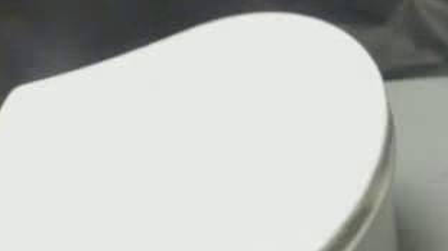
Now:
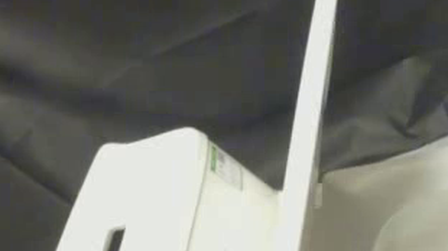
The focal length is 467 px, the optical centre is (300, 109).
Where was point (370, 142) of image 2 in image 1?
hidden
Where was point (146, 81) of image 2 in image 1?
out of view
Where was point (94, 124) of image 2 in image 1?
out of view
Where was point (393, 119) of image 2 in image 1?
hidden
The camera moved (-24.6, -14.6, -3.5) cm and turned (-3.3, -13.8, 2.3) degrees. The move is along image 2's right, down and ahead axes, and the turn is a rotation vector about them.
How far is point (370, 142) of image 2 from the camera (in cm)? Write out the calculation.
Same point in image 1: hidden, so can't triangulate
Estimated depth ≈ 119.1 cm
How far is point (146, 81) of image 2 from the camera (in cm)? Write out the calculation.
Same point in image 1: out of view, so can't triangulate
Estimated depth ≈ 107.2 cm
